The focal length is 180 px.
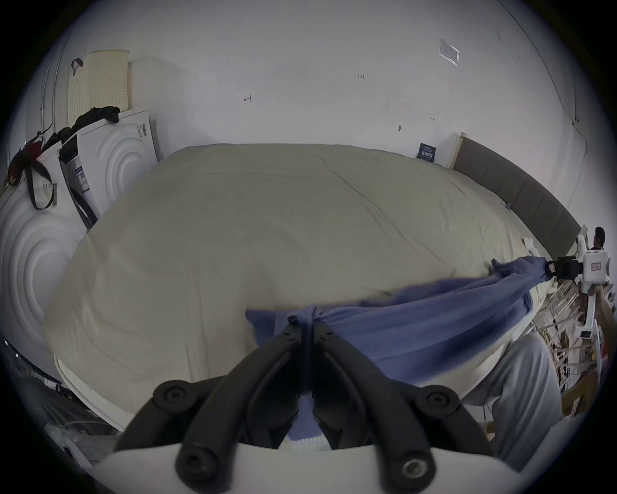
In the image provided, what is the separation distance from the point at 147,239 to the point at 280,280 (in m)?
0.31

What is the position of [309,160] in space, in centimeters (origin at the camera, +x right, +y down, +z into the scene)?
(0.4, -33.5, 64.6)

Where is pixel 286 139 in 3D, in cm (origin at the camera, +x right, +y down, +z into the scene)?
(-13.2, -64.9, 96.5)

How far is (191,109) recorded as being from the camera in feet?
2.35

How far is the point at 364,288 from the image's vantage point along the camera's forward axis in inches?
9.99

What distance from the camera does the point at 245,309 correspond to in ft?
0.71

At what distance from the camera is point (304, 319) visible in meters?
0.11

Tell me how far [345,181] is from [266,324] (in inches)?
17.98

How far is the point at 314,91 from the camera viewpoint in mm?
781

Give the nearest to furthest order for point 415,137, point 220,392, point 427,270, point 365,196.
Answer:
point 220,392 → point 427,270 → point 365,196 → point 415,137

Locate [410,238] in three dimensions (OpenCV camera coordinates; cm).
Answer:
(21.6, -1.9, 34.8)

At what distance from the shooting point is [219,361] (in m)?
0.17

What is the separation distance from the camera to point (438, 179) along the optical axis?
0.72 metres

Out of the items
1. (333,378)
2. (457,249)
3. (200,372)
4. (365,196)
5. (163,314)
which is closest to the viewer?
(333,378)

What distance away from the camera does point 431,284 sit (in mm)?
264

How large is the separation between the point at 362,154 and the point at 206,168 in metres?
0.73

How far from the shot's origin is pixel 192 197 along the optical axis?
400mm

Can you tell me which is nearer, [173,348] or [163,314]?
[173,348]

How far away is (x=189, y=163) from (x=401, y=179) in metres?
0.85

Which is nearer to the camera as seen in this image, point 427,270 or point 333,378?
point 333,378

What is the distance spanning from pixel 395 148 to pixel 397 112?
26.8 cm

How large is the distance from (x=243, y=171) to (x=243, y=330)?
1.608 feet
